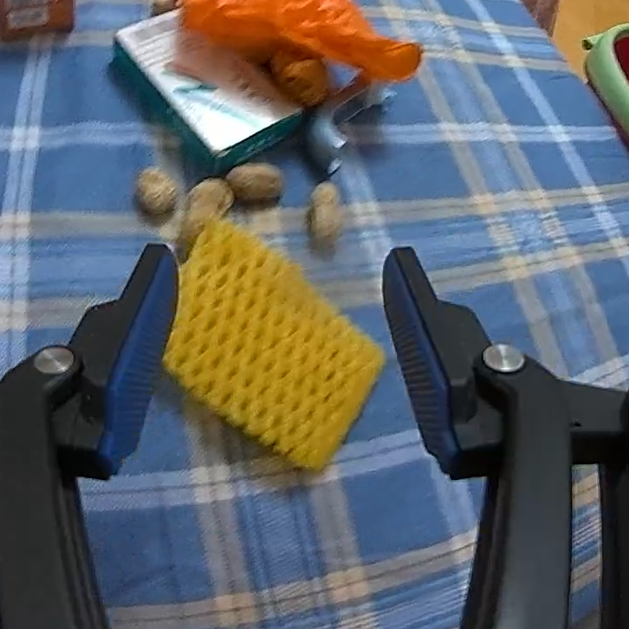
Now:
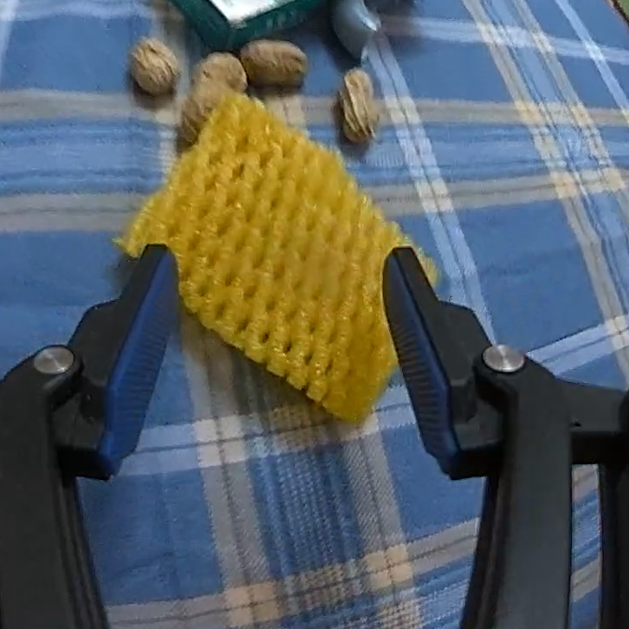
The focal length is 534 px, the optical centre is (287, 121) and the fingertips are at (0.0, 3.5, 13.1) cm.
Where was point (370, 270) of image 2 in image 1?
[326, 354]
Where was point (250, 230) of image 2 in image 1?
[231, 325]
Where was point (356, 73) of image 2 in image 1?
[324, 187]
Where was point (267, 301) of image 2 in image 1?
[245, 380]
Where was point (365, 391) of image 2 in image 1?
[324, 446]
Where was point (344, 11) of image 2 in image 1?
[315, 131]
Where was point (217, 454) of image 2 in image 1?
[209, 493]
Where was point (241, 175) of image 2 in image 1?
[224, 283]
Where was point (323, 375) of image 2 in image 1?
[288, 434]
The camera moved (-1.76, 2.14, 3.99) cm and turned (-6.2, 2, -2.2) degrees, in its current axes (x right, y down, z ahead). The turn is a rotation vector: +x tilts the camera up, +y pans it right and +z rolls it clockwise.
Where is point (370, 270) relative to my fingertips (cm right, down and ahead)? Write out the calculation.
Match in image 1: (326, 354)
Lens distortion: large, but it has little effect on this depth
Corrected for the turn = (326, 354) rotated by (6.2, -2, 2.2) degrees = (299, 289)
Parallax in x = 299 − 370 = -71 px
Pixels from centre = 299 − 287 = 12 px
Depth = (focal length × move right − pixels from centre × move ahead) ÷ parallax = (534 × (-1.76) − 12 × 3.99) ÷ (-71) = (-939.84 − 47.88) ÷ (-71) = -987.72 ÷ (-71) = 13.9 cm
Right of the camera = (x − centre x) × depth ÷ focal length = (370 − 287) × 13.9 ÷ 534 = 2.2 cm
Down from the camera = (y − centre y) × depth ÷ focal length = (270 − 121) × 13.9 ÷ 534 = 3.9 cm
Offset = (right, down, depth) − fingertips = (2.2, 3.9, 13.9) − (0.0, 3.5, 13.1) = (2.2, 0.4, 0.8) cm
Between the fingers? maybe
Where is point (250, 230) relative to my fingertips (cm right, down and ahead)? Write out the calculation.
Match in image 1: (231, 325)
Lens distortion: too large to triangulate
Estimated depth ≈ 13.5 cm
Right of the camera = (x − centre x) × depth ÷ focal length = (250 − 287) × 13.5 ÷ 534 = -0.9 cm
Down from the camera = (y − centre y) × depth ÷ focal length = (230 − 121) × 13.5 ÷ 534 = 2.8 cm
Offset = (right, down, depth) − fingertips = (-0.9, 2.8, 13.5) − (0.0, 3.5, 13.1) = (-0.9, -0.7, 0.4) cm
Between the fingers? maybe
